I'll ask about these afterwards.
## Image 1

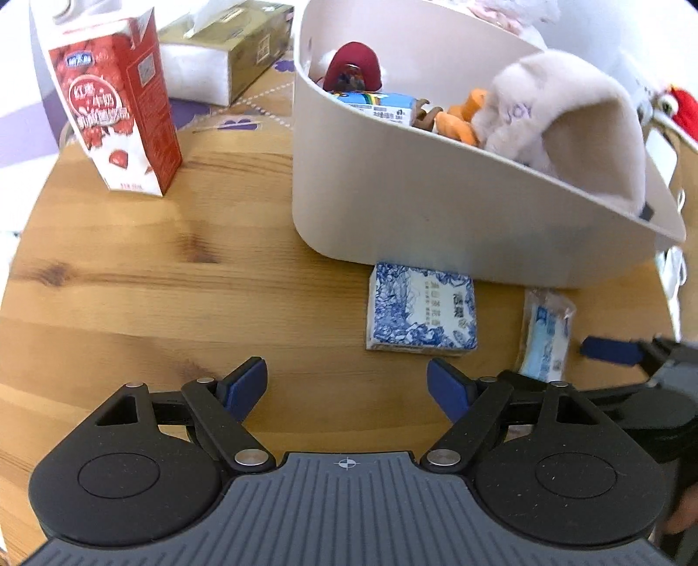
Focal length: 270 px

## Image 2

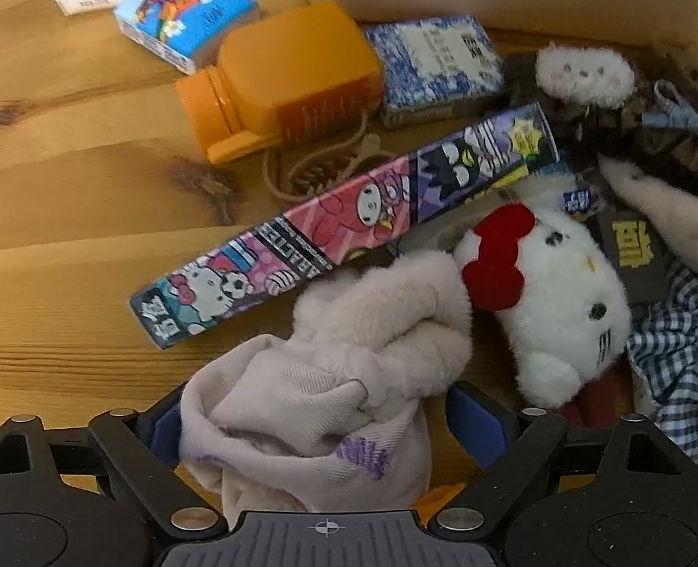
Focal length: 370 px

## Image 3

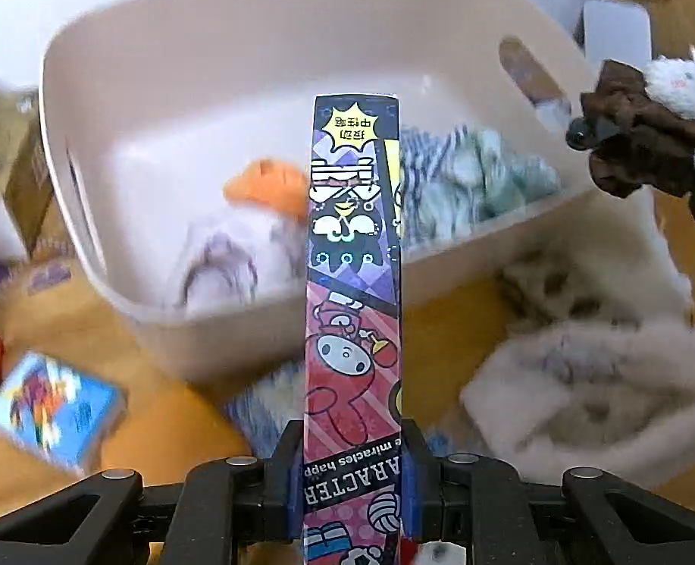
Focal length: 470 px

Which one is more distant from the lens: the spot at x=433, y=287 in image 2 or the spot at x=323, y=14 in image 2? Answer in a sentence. As for the spot at x=433, y=287 in image 2 and the spot at x=323, y=14 in image 2, the farther away is the spot at x=323, y=14 in image 2.
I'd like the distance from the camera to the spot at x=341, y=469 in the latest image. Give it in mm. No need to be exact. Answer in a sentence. Relative to the camera, the spot at x=341, y=469 in the latest image sits at a depth of 108 millimetres.
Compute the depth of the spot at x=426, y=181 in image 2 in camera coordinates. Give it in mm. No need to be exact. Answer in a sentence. By my estimate, the spot at x=426, y=181 in image 2 is 124 millimetres from the camera.
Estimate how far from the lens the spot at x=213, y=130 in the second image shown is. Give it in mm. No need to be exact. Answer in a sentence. Along the camera's viewing axis, the spot at x=213, y=130 in the second image shown is 134 millimetres out.
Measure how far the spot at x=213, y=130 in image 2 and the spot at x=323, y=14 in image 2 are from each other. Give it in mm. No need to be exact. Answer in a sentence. The distance of the spot at x=213, y=130 in image 2 from the spot at x=323, y=14 in image 2 is about 75 millimetres.
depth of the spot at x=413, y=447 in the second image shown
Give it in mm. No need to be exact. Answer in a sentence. The camera is separated from the spot at x=413, y=447 in the second image shown by 108 millimetres.
